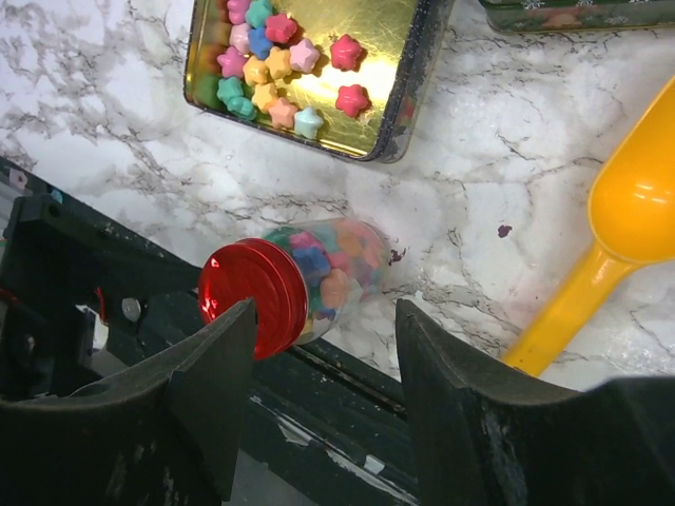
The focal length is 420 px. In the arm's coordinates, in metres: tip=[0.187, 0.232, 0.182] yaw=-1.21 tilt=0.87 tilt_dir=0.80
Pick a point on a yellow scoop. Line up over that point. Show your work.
Yellow scoop: at (631, 199)
Going straight down, the gripper lands at: (439, 259)
Offset right in the image ≈ 0.109 m
Offset up in the image ≈ 0.039 m
Image right, in the arm's axes = (cos(yaw), sin(yaw)) = (cos(-1.21), sin(-1.21)) = (0.353, -0.936)
Image up, in the arm's axes = (-sin(yaw), cos(yaw)) = (0.936, 0.353)
Move = offset right × image right + offset up × image up = 0.109 × (0.353, -0.936) + 0.039 × (0.936, 0.353) = (0.075, -0.088) m
New position = tip + move = (0.187, 0.232) + (0.075, -0.088) = (0.262, 0.144) m
Length of the move = √(0.075² + (-0.088)²) = 0.116 m
Lined up before the move (within 0.02 m)? 0.116 ≥ 0.02, so no
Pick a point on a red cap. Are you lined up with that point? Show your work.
Red cap: at (251, 268)
Going straight down, the gripper lands at: (439, 259)
Offset right in the image ≈ -0.064 m
Offset up in the image ≈ 0.007 m (as if seen from straight overhead; perspective puts the point's pixel below the landing spot)
Image right, in the arm's axes = (cos(yaw), sin(yaw)) = (cos(-1.21), sin(-1.21)) = (0.353, -0.936)
Image up, in the arm's axes = (-sin(yaw), cos(yaw)) = (0.936, 0.353)
Move = offset right × image right + offset up × image up = -0.064 × (0.353, -0.936) + 0.007 × (0.936, 0.353) = (-0.016, 0.062) m
New position = tip + move = (0.187, 0.232) + (-0.016, 0.062) = (0.171, 0.294) m
Length of the move = √((-0.016)² + 0.062²) = 0.064 m
Lined up (within 0.02 m)? 0.064 ≥ 0.02, so no
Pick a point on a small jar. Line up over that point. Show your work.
Small jar: at (310, 273)
Going straight down, the gripper lands at: (439, 259)
Offset right in the image ≈ -0.041 m
Offset up in the image ≈ 0.003 m
Image right, in the arm's axes = (cos(yaw), sin(yaw)) = (cos(-1.21), sin(-1.21)) = (0.353, -0.936)
Image up, in the arm's axes = (-sin(yaw), cos(yaw)) = (0.936, 0.353)
Move = offset right × image right + offset up × image up = -0.041 × (0.353, -0.936) + 0.003 × (0.936, 0.353) = (-0.012, 0.039) m
New position = tip + move = (0.187, 0.232) + (-0.012, 0.039) = (0.175, 0.271) m
Length of the move = √((-0.012)² + 0.039²) = 0.041 m
Lined up before the move (within 0.02 m)? 0.041 ≥ 0.02, so no
